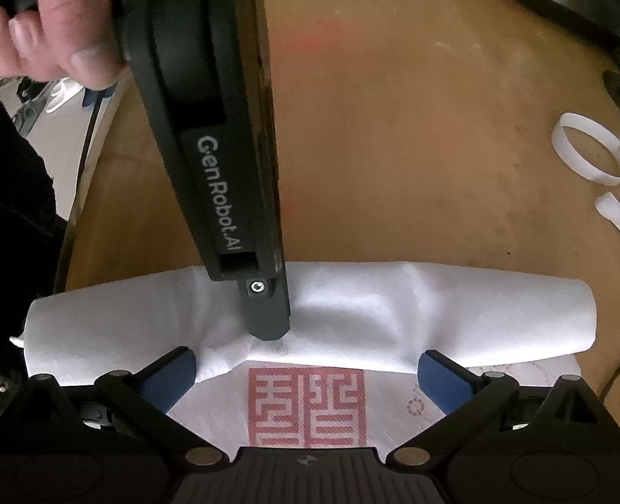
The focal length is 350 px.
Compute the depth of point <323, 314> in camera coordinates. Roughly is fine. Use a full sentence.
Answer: Looking through the camera, point <323, 314> is about 13 centimeters away.
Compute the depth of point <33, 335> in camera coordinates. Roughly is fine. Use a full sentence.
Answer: Looking through the camera, point <33, 335> is about 11 centimeters away.
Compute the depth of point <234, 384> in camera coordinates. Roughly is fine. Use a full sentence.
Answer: Looking through the camera, point <234, 384> is about 14 centimeters away.
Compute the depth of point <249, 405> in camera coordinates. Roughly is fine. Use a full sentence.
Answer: Looking through the camera, point <249, 405> is about 14 centimeters away.
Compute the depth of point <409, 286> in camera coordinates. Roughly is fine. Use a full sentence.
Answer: Looking through the camera, point <409, 286> is about 13 centimeters away.
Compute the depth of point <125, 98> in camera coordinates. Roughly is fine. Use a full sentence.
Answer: Looking through the camera, point <125, 98> is about 21 centimeters away.
